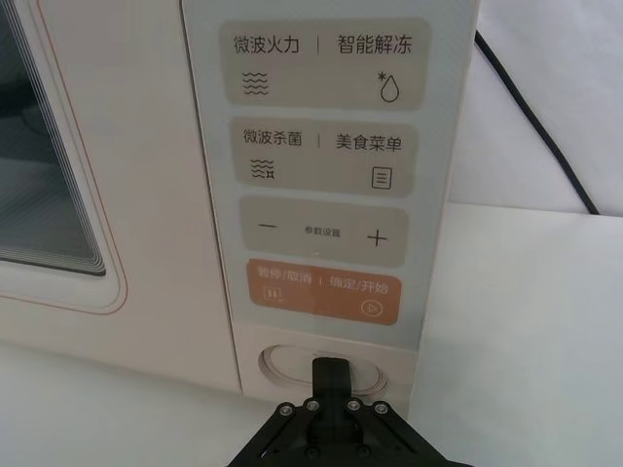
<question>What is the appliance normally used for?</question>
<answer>It is a microwave oven, normally used for heating, defrosting or cooking food.</answer>
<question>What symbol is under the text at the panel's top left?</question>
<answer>It is a set of stacked wavy horizontal lines.</answer>
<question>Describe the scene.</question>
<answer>A light-colored microwave with a control panel labeled in Chinese sits on a white surface. A black gripper reaches in from the bottom, near the oval button below the panel. A dark cable runs along the white background at the upper right.</answer>
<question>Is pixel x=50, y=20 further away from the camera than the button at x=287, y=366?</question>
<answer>no</answer>
